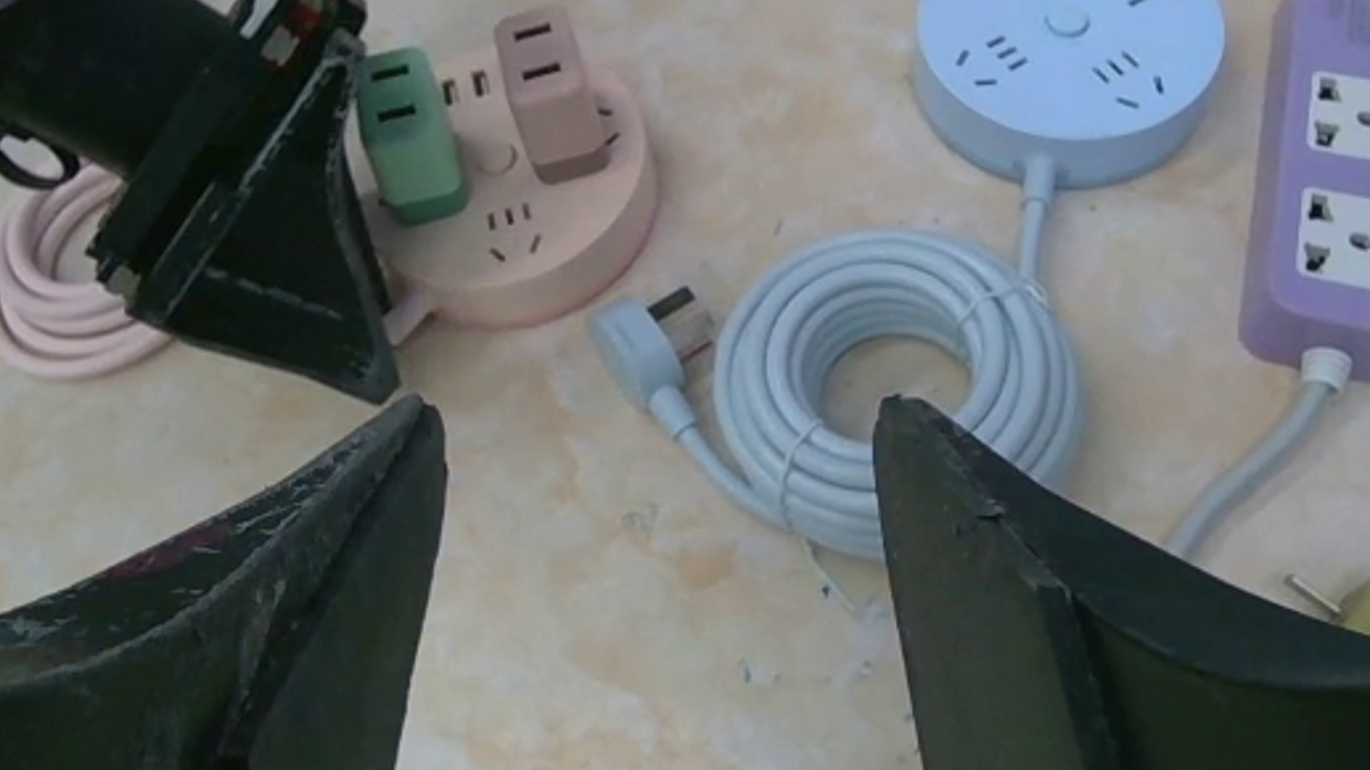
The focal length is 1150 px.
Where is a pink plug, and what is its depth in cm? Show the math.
Location: (535, 43)
Endpoints: (522, 13), (578, 179)
Apparent size = sqrt((578 - 522)**2 + (179 - 13)**2) = 175 px
Real size ~ 5.8 cm
Distance = focal length * real size / apparent size = 1150 * 5.8 / 175 = 38.1 cm
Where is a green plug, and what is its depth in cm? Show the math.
Location: (403, 109)
Endpoints: (382, 53), (433, 220)
Apparent size = sqrt((433 - 382)**2 + (220 - 53)**2) = 175 px
Real size ~ 5.8 cm
Distance = focal length * real size / apparent size = 1150 * 5.8 / 175 = 38.1 cm
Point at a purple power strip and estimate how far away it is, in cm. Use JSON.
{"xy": [1344, 223], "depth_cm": 35.7}
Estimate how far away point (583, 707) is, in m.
0.338
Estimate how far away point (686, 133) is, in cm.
44.4
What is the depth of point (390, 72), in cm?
38.1
